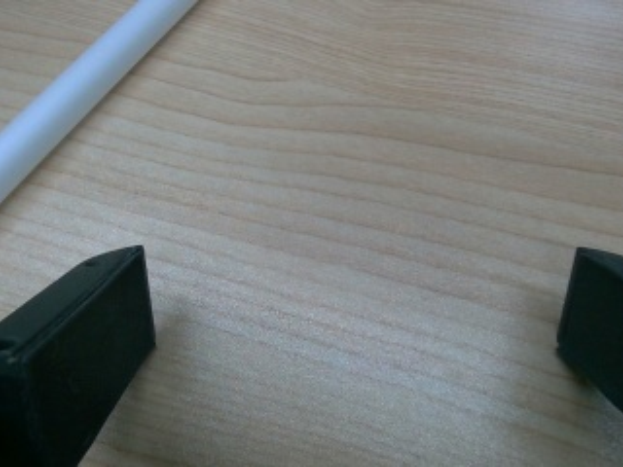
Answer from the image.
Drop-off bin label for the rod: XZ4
Query: Estimate the distance that separates the white rod at column 41, row 137 and the surface at column 491, row 232.
Result: around 0.128 m
Query: distance camera the surface at column 491, row 232
Result: around 0.112 m
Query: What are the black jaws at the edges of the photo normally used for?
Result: They are used to grasp and hold objects.
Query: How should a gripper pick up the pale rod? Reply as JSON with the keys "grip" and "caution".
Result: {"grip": "close the fingers across the rod's narrow width", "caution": "squeeze gently and keep it from rolling"}
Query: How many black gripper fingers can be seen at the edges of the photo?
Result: Two
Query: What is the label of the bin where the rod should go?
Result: XZ4
Query: Say the depth of the white rod at column 41, row 137.
Result: around 0.120 m
